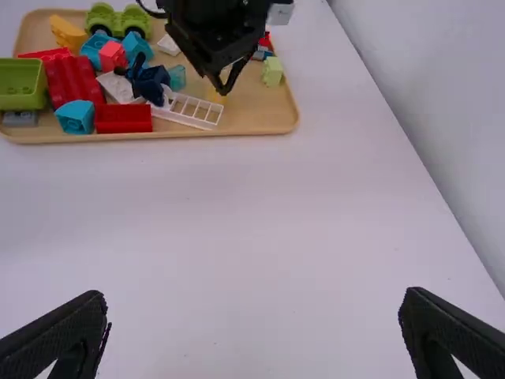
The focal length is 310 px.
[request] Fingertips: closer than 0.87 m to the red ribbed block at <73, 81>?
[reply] yes
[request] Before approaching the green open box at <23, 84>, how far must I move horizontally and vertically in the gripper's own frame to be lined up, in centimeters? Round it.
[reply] You'd move 28 cm left and 3 cm up.
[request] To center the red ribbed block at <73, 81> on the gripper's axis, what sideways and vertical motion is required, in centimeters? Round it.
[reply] You'd move 23 cm left and 3 cm up.
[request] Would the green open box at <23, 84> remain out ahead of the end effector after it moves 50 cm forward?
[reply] no
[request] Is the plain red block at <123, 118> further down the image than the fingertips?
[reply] No.
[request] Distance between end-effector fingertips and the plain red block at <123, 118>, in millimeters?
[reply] 338 mm.
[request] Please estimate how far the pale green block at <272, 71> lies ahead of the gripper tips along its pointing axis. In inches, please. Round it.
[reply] 17 in along the approach axis.
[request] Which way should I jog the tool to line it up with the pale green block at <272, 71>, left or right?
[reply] Hmm, right.
